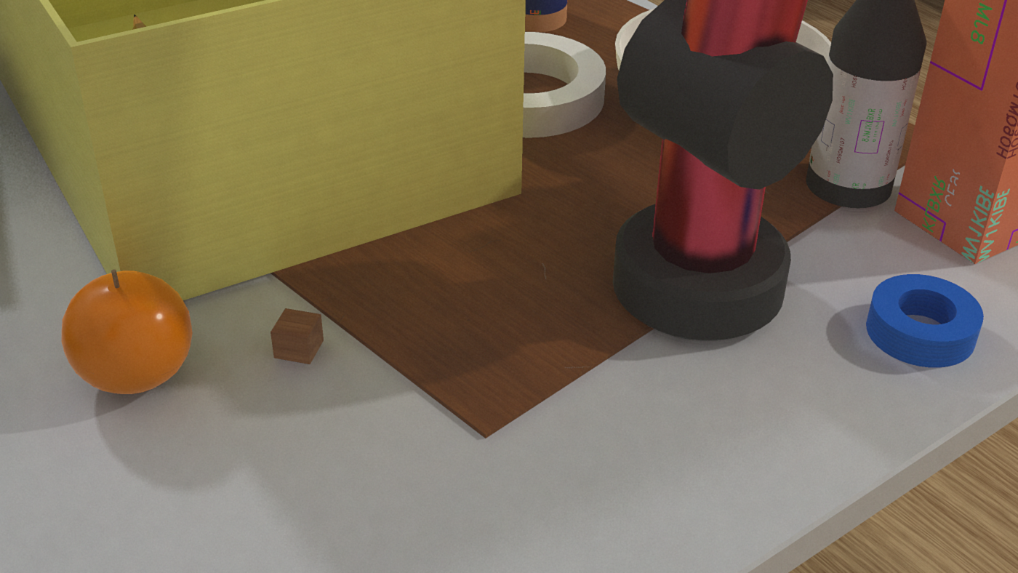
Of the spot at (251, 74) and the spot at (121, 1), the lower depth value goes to the spot at (251, 74).
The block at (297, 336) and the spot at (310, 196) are 10 cm apart.
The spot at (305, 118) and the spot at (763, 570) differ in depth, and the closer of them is the spot at (763, 570).
